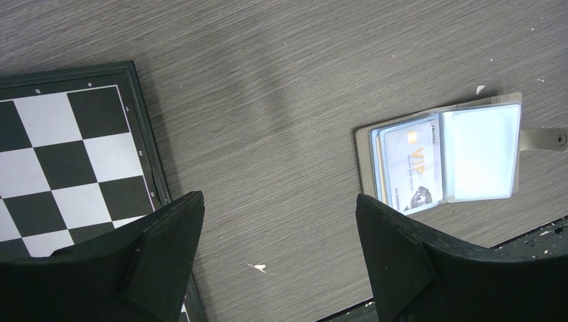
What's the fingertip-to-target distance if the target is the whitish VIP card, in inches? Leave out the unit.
7.2
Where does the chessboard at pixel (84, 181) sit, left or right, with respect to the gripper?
left
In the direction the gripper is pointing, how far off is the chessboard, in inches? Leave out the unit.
2.1
